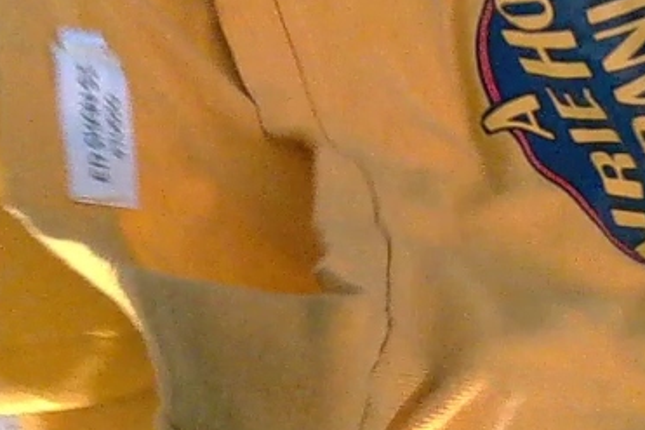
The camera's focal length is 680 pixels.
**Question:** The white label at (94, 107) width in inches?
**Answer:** 0.7 in

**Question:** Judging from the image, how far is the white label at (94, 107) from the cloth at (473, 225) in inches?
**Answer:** 4.7 in

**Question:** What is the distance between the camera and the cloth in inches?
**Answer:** 8.5 in

